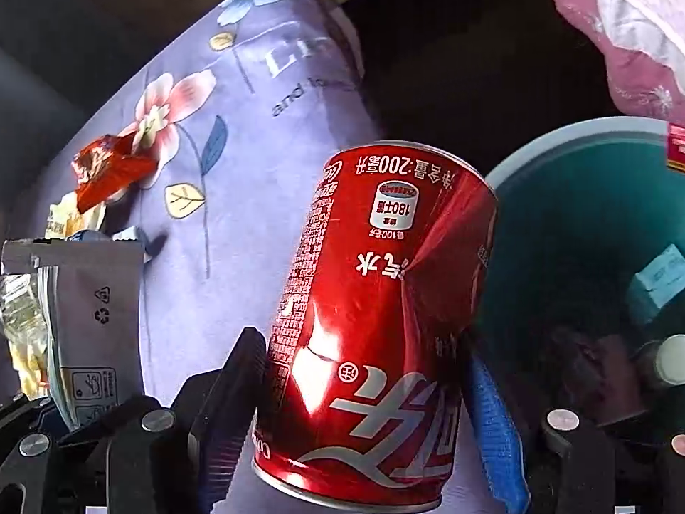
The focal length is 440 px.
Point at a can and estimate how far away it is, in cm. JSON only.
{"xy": [358, 409], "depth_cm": 9.1}
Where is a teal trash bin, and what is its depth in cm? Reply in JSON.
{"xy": [591, 203], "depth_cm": 30.2}
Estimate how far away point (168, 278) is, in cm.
29.7
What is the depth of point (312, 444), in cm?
9.0
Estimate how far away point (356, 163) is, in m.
0.114
